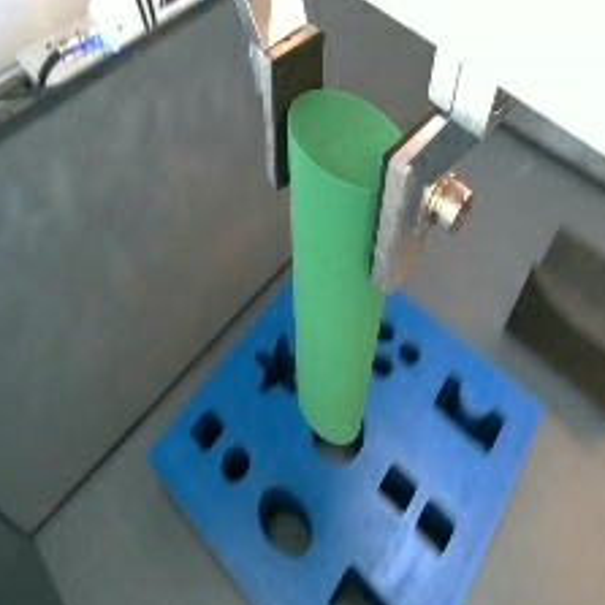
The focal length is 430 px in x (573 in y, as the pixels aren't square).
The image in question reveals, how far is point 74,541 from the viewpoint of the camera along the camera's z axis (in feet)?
1.174

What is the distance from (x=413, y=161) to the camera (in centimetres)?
10.7

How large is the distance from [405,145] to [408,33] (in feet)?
1.701

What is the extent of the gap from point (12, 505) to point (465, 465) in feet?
1.191

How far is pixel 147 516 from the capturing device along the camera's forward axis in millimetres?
364

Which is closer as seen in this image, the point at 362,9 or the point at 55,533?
the point at 55,533

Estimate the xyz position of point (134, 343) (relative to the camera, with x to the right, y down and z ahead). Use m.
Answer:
(-0.155, 0.028, 0.395)

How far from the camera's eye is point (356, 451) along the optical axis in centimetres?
37.9

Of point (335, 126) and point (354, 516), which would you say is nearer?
point (335, 126)

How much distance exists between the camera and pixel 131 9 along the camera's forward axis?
535 millimetres

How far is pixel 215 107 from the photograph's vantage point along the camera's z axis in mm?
429

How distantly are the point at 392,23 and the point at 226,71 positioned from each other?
0.242 metres

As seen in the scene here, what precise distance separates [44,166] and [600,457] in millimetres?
517

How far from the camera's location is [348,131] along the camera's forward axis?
0.142 m

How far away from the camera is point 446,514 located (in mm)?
309

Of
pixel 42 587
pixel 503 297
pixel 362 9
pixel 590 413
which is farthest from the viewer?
pixel 362 9

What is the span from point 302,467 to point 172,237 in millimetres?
207

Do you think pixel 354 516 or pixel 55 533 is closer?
pixel 354 516

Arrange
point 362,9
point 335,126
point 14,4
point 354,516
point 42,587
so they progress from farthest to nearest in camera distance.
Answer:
point 14,4 > point 362,9 > point 42,587 > point 354,516 > point 335,126

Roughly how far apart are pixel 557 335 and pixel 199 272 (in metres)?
0.344

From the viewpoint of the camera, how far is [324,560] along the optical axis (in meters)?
0.297

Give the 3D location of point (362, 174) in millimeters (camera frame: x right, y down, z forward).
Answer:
(19, -30, 132)

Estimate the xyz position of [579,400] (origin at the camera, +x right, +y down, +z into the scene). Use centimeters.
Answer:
(26.3, 7.0, 39.5)
